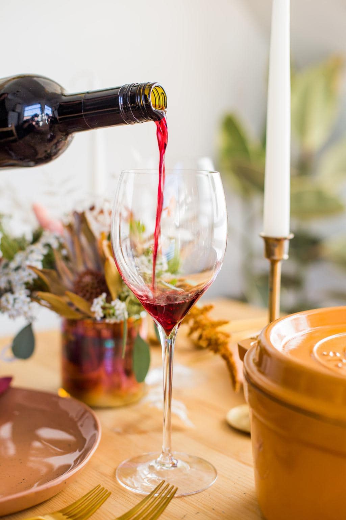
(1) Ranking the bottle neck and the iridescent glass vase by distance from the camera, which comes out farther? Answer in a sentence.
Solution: The iridescent glass vase is the farther one.
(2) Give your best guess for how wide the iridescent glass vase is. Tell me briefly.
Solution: Maybe 7.9 centimeters.
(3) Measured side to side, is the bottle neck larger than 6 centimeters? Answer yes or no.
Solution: No.
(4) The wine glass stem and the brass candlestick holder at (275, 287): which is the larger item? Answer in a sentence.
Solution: It's the brass candlestick holder.
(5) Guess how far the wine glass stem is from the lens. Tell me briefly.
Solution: Looks like 58.8 centimeters.
